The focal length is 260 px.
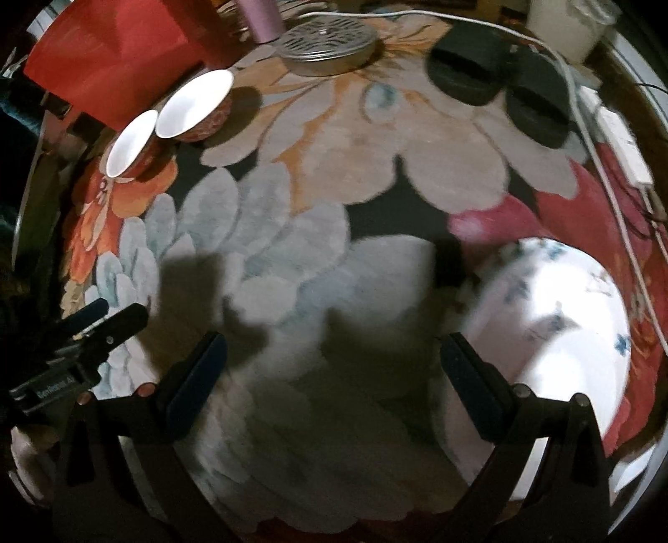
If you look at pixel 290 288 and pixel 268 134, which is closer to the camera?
pixel 290 288

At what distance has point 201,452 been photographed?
0.19 meters

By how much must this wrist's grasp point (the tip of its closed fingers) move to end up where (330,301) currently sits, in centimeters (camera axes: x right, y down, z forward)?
(0.0, -0.9, 7.3)

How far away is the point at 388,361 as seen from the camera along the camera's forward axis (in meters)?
0.18

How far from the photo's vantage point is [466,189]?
0.660ft

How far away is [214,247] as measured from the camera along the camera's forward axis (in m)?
0.23

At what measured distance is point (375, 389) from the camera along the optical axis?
0.596 ft

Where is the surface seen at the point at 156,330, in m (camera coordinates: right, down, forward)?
(-0.189, 0.070, 0.228)

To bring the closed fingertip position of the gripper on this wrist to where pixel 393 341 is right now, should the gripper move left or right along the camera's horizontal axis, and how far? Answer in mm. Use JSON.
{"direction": "right", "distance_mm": 48}

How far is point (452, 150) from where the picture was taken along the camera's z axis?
211mm

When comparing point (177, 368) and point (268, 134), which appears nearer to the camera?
point (177, 368)

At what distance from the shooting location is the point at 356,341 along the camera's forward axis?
0.631 ft

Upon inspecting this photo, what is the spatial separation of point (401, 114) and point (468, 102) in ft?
0.29

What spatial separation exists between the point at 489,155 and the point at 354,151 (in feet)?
0.45

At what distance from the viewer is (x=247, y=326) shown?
21.1 centimetres

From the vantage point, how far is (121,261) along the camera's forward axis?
10.22 inches

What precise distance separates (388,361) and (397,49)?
386 mm

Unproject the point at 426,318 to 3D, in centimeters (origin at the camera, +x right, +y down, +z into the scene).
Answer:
(7.5, 4.0, 18.7)

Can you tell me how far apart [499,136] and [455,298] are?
186 millimetres

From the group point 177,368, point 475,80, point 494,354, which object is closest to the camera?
point 177,368

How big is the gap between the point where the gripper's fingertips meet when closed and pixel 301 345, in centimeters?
7.9

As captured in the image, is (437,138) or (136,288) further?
(136,288)

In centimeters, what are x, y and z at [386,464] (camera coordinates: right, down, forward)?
(4.7, 16.5, 16.3)

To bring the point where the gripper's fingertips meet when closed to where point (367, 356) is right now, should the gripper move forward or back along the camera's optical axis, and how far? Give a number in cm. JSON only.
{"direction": "forward", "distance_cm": 5.9}

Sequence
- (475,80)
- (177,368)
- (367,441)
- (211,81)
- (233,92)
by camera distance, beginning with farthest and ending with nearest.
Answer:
(233,92), (211,81), (475,80), (367,441), (177,368)

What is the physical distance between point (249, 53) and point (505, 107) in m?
0.40

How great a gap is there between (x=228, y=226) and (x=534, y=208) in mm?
301
